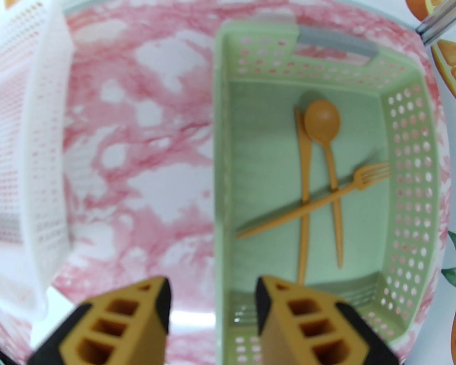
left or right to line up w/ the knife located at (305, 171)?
right
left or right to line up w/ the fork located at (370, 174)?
right
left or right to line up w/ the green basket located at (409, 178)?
right
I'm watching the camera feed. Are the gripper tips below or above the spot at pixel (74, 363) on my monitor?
above
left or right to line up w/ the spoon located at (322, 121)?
right
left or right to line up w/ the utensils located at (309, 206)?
right
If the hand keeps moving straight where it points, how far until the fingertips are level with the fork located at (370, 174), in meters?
0.131
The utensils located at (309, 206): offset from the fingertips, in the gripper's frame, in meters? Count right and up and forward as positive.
(0.088, -0.040, 0.114)
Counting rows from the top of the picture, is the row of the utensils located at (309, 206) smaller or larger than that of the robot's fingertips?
smaller
